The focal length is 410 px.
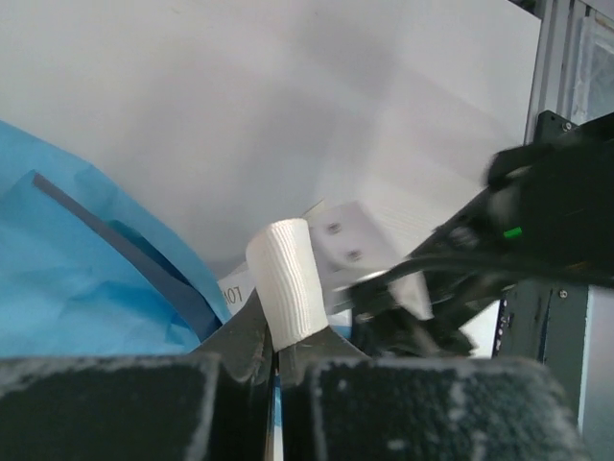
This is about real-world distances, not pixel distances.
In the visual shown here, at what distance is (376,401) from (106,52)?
431 mm

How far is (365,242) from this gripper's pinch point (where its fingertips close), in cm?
7.0

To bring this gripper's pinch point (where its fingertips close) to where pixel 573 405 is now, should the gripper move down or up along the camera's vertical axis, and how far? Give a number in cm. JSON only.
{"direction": "down", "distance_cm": 18.1}

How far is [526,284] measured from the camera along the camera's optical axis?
49.5 cm

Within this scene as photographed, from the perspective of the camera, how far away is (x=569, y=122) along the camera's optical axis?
22.11 inches

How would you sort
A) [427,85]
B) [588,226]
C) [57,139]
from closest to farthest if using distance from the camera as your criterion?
[588,226], [57,139], [427,85]

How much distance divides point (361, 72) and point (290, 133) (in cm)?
12.0

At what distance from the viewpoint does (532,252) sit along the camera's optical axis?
0.186 meters

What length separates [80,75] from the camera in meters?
0.361

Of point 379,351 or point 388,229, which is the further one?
point 388,229

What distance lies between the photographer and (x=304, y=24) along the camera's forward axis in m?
0.455

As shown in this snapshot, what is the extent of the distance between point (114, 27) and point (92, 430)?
44.1 cm

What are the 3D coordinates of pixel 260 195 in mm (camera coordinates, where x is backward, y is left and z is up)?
(-402, 46, 34)

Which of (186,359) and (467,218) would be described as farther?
(467,218)

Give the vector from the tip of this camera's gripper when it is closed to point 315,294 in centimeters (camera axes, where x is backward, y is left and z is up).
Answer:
(5.0, -1.3, 0.3)

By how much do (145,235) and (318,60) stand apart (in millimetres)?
279

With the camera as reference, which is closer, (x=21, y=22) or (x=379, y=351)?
(x=379, y=351)

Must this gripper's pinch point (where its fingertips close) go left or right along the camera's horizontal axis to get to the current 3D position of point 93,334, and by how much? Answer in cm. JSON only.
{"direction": "left", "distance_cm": 13.6}

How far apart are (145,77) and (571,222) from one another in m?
0.362

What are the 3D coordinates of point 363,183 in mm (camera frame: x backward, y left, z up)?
(-445, -59, 50)

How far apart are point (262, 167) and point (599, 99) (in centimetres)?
51.0

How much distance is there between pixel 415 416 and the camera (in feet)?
0.100

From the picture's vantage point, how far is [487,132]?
0.520 metres

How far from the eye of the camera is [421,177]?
474 millimetres

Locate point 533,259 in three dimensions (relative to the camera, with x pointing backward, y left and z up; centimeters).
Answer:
(-18.6, -9.9, -1.3)

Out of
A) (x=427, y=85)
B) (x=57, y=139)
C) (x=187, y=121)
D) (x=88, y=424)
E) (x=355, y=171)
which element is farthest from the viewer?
(x=427, y=85)

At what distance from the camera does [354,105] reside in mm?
459
